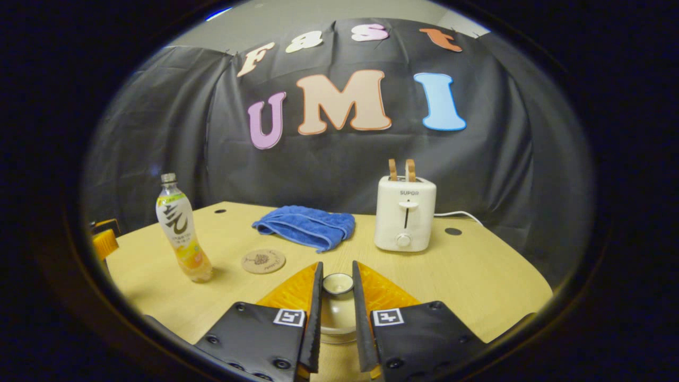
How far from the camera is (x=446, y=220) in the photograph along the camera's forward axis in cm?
53.0

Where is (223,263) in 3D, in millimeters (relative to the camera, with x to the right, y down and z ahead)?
(-243, 166, 277)

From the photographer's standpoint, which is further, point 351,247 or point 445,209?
point 445,209

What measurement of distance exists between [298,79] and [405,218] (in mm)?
823

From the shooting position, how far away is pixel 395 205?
13.56 inches

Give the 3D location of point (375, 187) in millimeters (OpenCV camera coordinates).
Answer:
(150, -34, 666)

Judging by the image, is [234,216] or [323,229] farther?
[234,216]

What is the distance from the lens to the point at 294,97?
663 mm

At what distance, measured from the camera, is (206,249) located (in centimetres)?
31.8

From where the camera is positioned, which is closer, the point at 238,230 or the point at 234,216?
the point at 238,230

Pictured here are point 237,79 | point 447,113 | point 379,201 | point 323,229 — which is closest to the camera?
point 379,201

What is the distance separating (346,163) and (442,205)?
0.422 meters

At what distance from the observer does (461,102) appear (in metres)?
0.442

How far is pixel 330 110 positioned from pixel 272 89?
364mm

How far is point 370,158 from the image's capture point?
64.8cm

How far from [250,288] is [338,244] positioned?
0.251m

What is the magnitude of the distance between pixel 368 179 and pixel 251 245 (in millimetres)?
496

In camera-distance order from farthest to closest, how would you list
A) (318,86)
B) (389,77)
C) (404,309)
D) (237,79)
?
(237,79), (318,86), (389,77), (404,309)

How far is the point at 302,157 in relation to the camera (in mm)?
718

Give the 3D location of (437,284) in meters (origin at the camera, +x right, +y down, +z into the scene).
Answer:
(0.176, 0.179, 0.227)

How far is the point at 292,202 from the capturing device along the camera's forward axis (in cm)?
77.7

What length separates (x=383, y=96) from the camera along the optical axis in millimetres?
575

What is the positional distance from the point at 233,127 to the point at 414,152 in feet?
3.047
